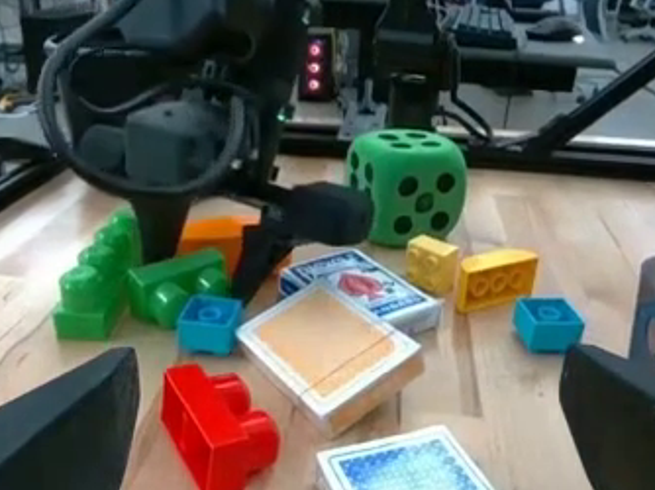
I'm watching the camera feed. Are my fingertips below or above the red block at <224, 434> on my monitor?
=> In the camera image, the fingertips are above the red block at <224, 434>.
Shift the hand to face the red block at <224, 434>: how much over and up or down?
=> 1.7 inches left and 4.5 inches down to line up with the red block at <224, 434>.
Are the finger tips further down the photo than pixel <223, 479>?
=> No.
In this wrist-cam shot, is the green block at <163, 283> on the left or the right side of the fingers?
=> That's left.
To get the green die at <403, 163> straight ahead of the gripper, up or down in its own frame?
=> In the gripper frame, the vertical direction toward the green die at <403, 163> is down.
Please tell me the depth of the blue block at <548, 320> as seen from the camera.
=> 15.4 inches from the camera.
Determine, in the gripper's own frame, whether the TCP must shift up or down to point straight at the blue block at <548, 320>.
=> In the tool frame, pointing straight at the blue block at <548, 320> requires the gripper to move down.
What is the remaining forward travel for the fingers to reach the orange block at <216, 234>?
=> 14.1 inches from the fingertips.
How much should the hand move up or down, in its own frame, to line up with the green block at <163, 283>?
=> In the gripper frame, the vertical correction needed to align with the green block at <163, 283> is 3.9 inches down.
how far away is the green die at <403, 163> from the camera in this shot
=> That's 19.3 inches.
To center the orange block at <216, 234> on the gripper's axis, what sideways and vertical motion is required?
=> Aligning the claw with the orange block at <216, 234> in gripper coordinates takes 2.8 inches left and 3.5 inches down.
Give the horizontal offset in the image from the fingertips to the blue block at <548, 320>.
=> About 5.6 inches right, I think.
